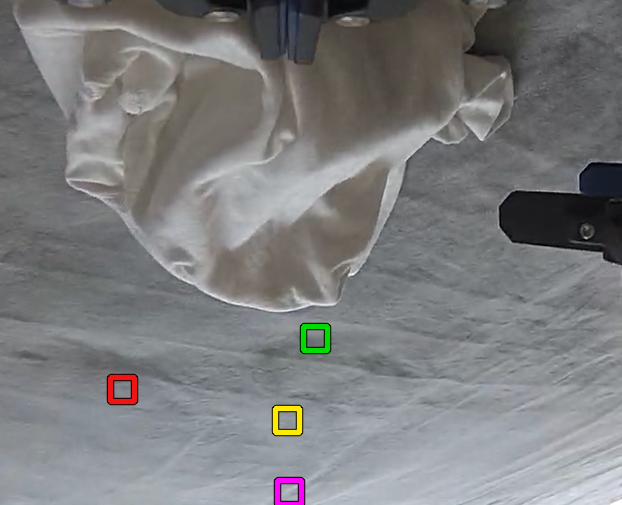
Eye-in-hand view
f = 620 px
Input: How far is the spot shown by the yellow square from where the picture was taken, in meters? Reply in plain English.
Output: It's about 0.545 metres away.
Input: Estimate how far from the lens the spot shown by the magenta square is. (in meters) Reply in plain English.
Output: 0.760 metres.
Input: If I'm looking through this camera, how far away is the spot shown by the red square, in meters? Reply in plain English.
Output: 0.461 metres from the camera.
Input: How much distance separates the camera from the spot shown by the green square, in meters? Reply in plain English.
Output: Somewhere near 0.431 metres.
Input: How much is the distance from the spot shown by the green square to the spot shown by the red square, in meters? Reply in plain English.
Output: Just about 0.158 metres.
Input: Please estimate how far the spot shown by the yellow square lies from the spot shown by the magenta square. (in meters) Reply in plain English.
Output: The distance is about 0.267 metres.
